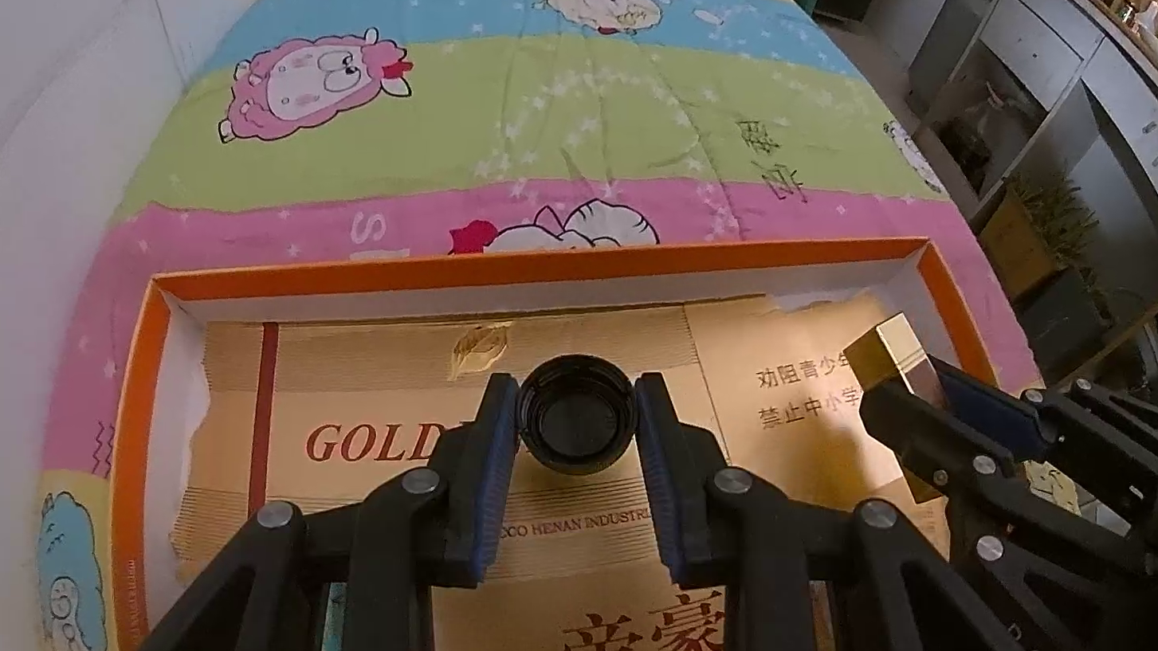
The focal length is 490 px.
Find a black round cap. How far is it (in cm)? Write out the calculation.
Pixel: (577, 418)
Opposite edges: (577, 354), (577, 476)
Size in the image = 476 − 354 = 122 px
Real size ≈ 3.1 cm
Depth = focal length × real size / size in the image = 490 × 3.1 / 122 = 12.5 cm
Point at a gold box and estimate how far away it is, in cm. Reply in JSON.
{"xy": [896, 350], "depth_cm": 12.5}
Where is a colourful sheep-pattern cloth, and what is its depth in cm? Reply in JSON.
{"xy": [585, 88], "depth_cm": 24.9}
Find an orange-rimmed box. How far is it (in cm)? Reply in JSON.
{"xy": [505, 264], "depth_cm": 14.3}
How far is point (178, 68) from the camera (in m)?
0.226
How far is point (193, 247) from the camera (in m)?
0.162
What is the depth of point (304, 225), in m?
0.177
